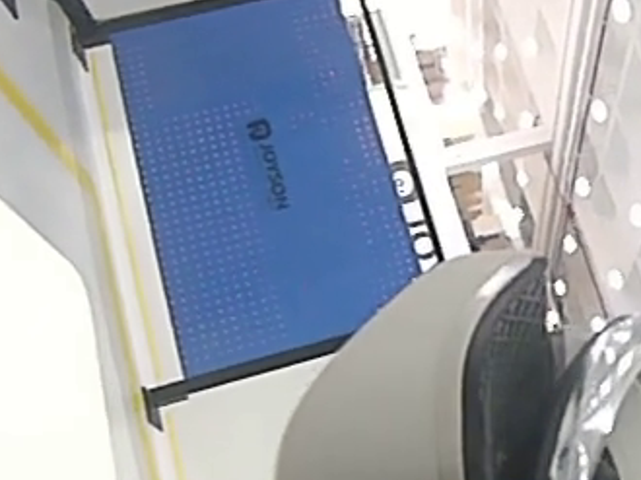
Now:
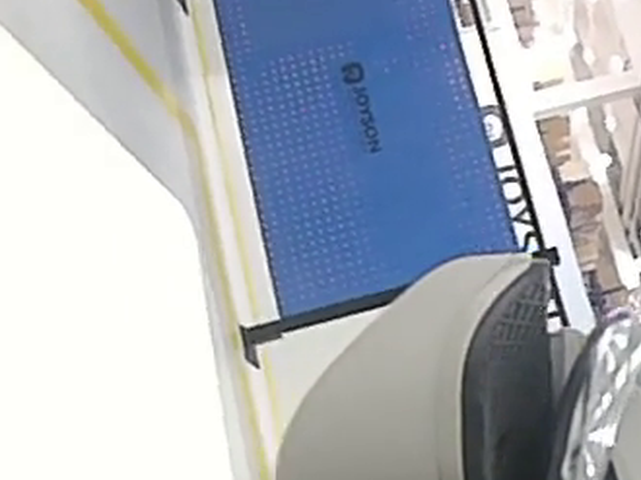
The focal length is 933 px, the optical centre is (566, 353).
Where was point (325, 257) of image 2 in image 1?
[230, 315]
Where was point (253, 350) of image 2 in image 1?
[155, 412]
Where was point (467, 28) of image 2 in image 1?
[375, 85]
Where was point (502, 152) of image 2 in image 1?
[412, 208]
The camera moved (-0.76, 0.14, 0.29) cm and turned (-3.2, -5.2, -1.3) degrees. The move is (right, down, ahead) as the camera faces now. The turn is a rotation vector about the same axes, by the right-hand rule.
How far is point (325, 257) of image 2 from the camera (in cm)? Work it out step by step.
In image 1: (230, 315)
Lens distortion: small
Without the rotation = (230, 315) rotated by (3.2, 5.2, 1.3) degrees = (323, 258)
Parallax in x = 323 − 325 = -2 px, too small to triangulate
Depth ≈ 340.5 cm
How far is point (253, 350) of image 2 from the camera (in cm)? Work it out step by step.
In image 1: (155, 412)
Lens distortion: small
Without the rotation = (155, 412) rotated by (3.2, 5.2, 1.3) degrees = (252, 351)
Parallax in x = 252 − 253 = -1 px, too small to triangulate
Depth ≈ 340.2 cm
